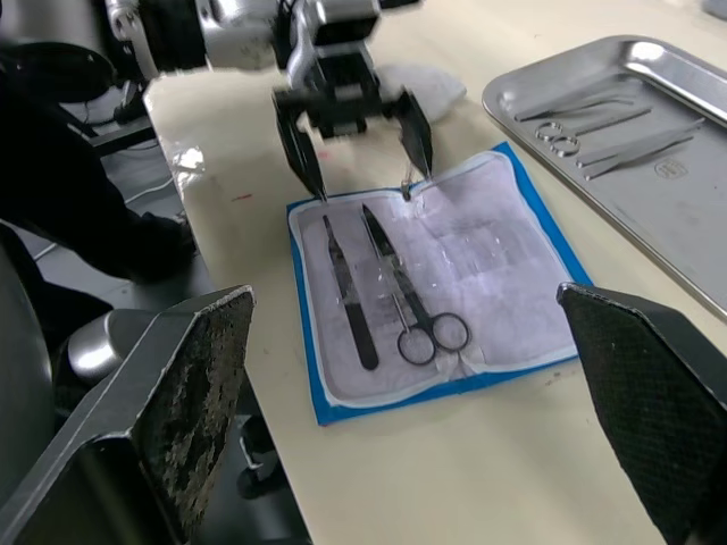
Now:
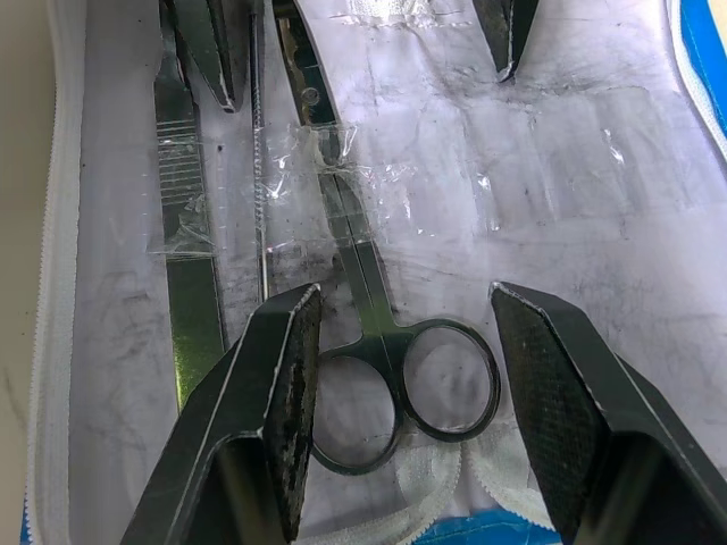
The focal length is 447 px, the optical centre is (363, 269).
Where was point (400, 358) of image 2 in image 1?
[431, 328]
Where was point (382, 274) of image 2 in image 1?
[421, 301]
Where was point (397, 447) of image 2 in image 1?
[435, 355]
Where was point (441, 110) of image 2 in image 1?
[432, 243]
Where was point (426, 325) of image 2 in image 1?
[438, 316]
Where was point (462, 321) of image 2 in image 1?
[453, 313]
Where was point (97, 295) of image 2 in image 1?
[323, 323]
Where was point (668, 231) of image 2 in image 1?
[527, 269]
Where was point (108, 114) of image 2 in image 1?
[314, 265]
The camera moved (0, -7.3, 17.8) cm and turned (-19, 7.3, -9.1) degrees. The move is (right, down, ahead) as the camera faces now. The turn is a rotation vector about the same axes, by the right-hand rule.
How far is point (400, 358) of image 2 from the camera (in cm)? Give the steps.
Same point in image 1: (431, 328)
Lens distortion: small
Corrected for the turn = (431, 328) rotated by (19, -7.3, 9.1) degrees = (375, 184)
Shift in y = 184 - 358 = -174 px
Pixels from centre = 184 - 269 = -85 px
Depth = (focal length * move down - pixels from centre * move ahead) / shift = (447 * (-7.3) - (-85) * 17.8) / (-174) = (-3263.1 - (-1513)) / (-174) = -1750.1 / (-174) = 10.1 cm
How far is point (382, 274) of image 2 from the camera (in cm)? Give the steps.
Same point in image 1: (421, 301)
Lens distortion: small
Corrected for the turn = (421, 301) rotated by (19, -7.3, 9.1) degrees = (370, 155)
Shift in y = 155 - 274 = -119 px
Pixels from centre = 155 - 269 = -114 px
Depth = (focal length * move down - pixels from centre * move ahead) / shift = (447 * (-7.3) - (-114) * 17.8) / (-119) = (-3263.1 - (-2029.2)) / (-119) = -1233.9 / (-119) = 10.4 cm
